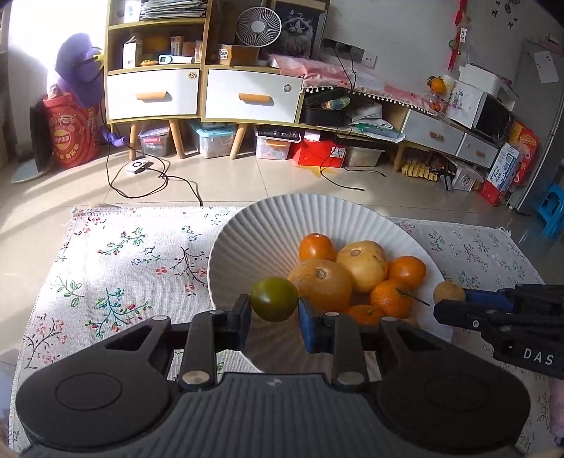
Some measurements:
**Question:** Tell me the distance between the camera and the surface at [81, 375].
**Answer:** Roughly 50mm.

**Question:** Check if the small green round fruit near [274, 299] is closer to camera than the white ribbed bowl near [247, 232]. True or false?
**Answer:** True.

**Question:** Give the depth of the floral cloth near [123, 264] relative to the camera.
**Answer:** Roughly 200mm.

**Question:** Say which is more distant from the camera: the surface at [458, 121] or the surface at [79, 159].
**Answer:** The surface at [458, 121].

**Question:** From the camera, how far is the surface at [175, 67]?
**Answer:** Roughly 709mm.

